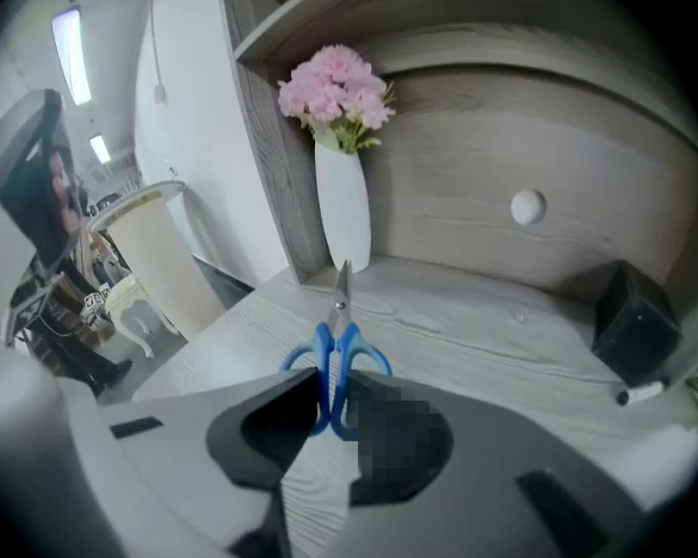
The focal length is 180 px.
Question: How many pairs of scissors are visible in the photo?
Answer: One pair.

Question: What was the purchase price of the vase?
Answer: The photo cannot tell.

Question: Verify: point (378, 327) has smaller depth from the camera than point (288, 317). Return a boolean.
Answer: True

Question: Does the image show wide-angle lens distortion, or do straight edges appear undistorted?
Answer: Wide-angle distortion is visible.

